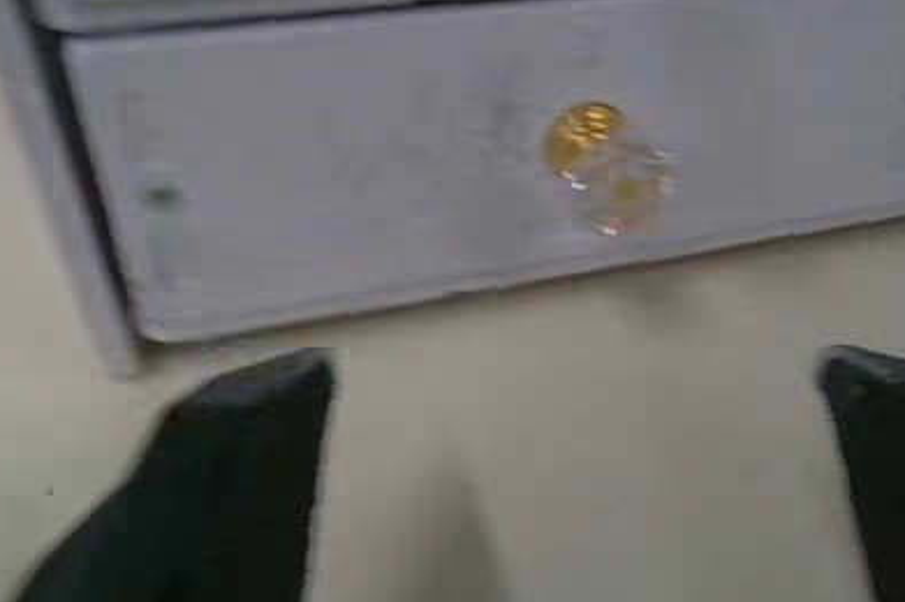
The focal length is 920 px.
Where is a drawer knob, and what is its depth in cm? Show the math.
Pixel: (619, 177)
Edge pixels: (576, 206), (641, 137)
Size in pixels = √((641 − 576)² + (206 − 137)²) = 95 px
Real size ≈ 1.6 cm
Depth = focal length × real size ÷ size in pixels = 920 × 1.6 ÷ 95 = 15.5 cm
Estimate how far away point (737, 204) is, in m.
0.168
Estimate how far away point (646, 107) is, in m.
0.148
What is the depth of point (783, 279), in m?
0.177
